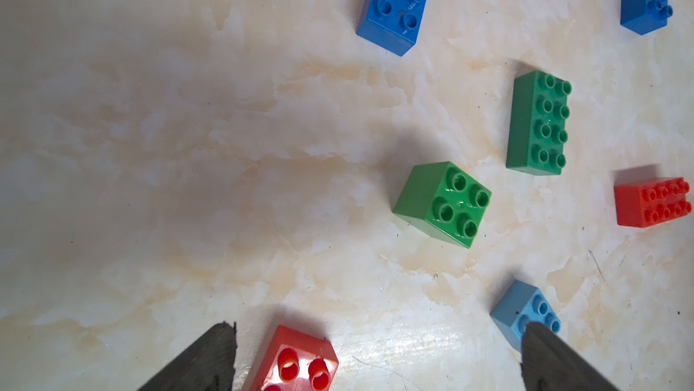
**Question:** Once the photo is flipped left to right, which side of the frame holds the light blue brick seen at (520, 312), right or left?
**Answer:** left

**Question:** As the camera sees it, on which side, left or right, is the light blue brick seen at (520, 312) free to be touched without a sideways swipe also catching the red oblong brick seen at (285, 388)?
**Answer:** right

**Question:** Would packing the red oblong brick seen at (285, 388) away shrink the tally of items left of the gripper in the camera's view?
**Answer:** yes

